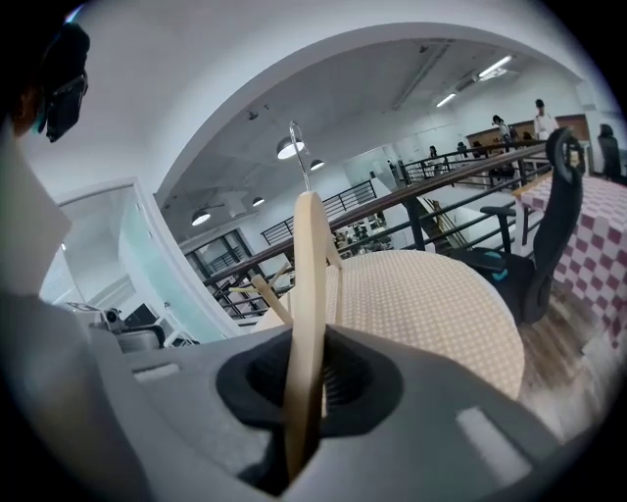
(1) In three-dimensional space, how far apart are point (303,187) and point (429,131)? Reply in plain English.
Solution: Between point (303,187) and point (429,131), the distance is 6.81 m.
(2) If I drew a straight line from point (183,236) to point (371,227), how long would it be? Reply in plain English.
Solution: The vector from point (183,236) to point (371,227) has a length of 7.82 m.
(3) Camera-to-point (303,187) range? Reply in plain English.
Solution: Point (303,187) appears at a camera distance of 6.73 m.
